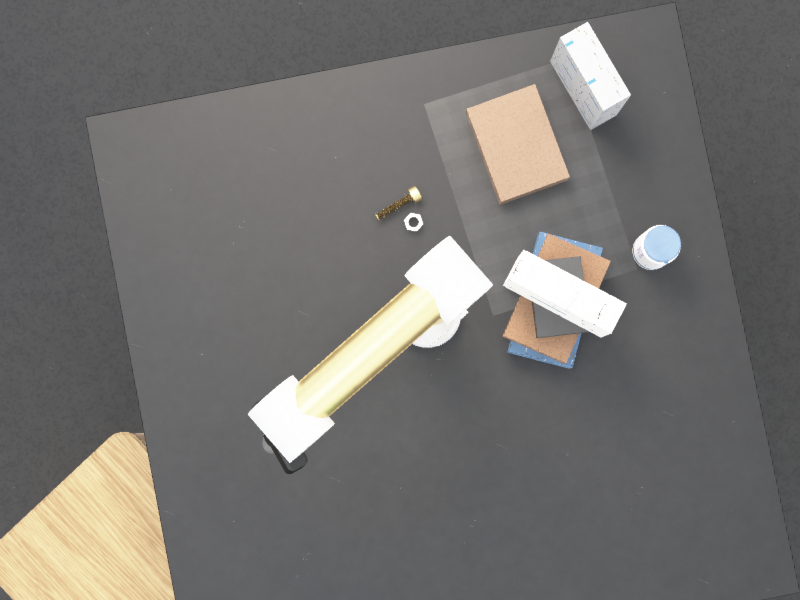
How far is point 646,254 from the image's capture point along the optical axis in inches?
125.99

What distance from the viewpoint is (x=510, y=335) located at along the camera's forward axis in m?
3.222

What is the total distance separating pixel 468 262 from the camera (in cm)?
274.5

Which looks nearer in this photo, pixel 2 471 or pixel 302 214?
pixel 302 214

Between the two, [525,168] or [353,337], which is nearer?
[353,337]

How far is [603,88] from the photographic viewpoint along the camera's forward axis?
313.9 cm

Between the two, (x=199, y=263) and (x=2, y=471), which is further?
(x=2, y=471)

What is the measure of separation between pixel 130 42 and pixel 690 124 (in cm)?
150.0

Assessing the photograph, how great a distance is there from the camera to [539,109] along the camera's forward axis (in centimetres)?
330.2

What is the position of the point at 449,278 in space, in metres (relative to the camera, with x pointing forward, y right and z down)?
(2.722, 0.077, -0.034)

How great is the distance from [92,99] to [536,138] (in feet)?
4.416

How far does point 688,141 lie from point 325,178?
0.701 m

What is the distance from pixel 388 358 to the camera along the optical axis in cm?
277.5

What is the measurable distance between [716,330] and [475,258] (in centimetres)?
47.9

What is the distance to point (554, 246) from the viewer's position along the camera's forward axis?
323.3cm

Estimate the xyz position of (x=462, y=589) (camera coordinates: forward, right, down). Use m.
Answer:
(3.290, 0.118, 0.547)

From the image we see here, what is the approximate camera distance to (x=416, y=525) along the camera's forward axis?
3.298 metres
